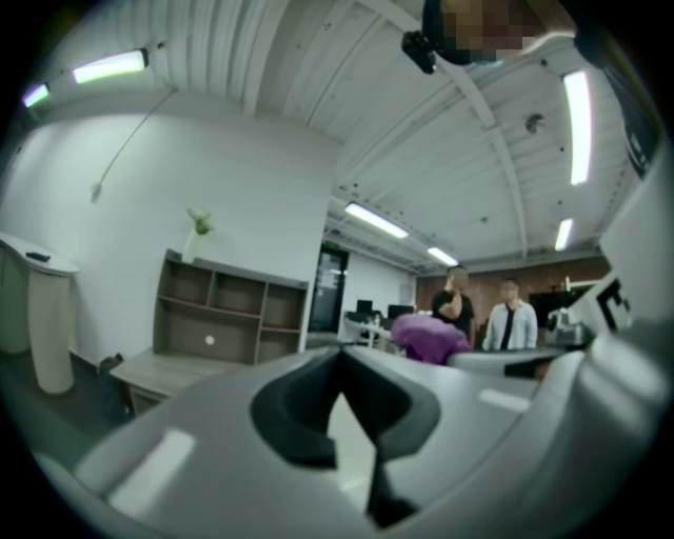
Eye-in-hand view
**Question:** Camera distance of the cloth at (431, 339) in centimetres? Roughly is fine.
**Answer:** The camera is 15 cm from the cloth at (431, 339).

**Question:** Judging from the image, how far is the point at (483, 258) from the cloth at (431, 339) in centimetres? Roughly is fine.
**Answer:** About 535 cm.

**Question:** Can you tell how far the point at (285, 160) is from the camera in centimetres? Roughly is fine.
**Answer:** 114 cm.

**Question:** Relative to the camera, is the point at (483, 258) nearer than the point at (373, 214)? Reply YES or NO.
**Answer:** NO.

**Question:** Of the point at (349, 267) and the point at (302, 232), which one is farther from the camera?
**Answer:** The farther one is the point at (349, 267).

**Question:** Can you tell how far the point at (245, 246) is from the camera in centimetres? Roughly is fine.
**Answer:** It's 95 cm away.

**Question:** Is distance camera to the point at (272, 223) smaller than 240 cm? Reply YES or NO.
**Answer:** YES.

